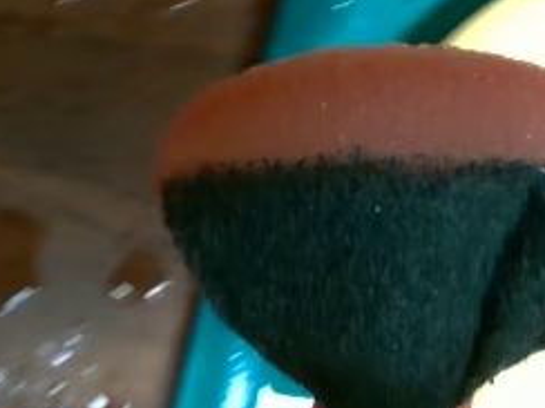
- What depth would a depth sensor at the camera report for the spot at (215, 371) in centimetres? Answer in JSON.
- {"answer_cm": 22.7}
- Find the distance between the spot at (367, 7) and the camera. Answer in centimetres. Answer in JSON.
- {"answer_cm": 19.4}
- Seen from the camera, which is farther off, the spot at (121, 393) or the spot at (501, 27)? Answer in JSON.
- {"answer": "spot at (121, 393)"}
